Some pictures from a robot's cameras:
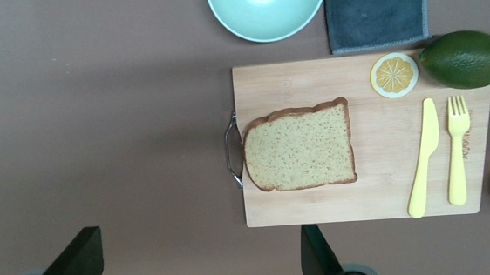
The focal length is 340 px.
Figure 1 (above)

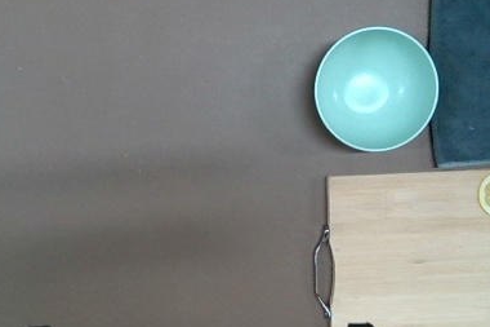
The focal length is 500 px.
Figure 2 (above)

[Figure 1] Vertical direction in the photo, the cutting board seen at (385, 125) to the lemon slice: up.
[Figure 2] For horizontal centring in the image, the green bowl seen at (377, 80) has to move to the left.
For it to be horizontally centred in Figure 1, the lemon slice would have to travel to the left.
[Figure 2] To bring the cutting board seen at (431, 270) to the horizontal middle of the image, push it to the left.
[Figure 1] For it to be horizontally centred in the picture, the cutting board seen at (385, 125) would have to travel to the left.
